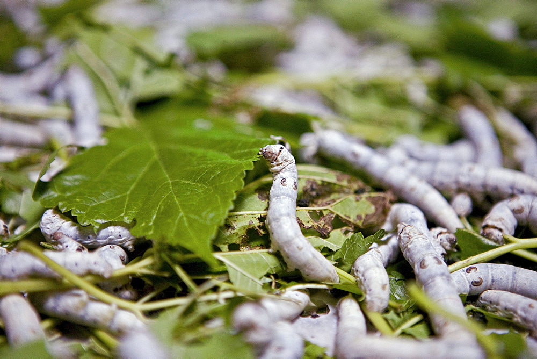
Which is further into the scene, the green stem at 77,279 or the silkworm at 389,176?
My answer is the silkworm.

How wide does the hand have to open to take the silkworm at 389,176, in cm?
roughly 1.0 centimetres

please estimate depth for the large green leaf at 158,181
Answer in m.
It's about 0.164 metres away.

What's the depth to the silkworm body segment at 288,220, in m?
Depth: 0.145 metres.

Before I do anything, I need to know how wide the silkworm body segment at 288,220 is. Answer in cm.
Maybe 1.0 centimetres.

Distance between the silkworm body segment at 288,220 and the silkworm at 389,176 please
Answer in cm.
Just about 5.9 centimetres.

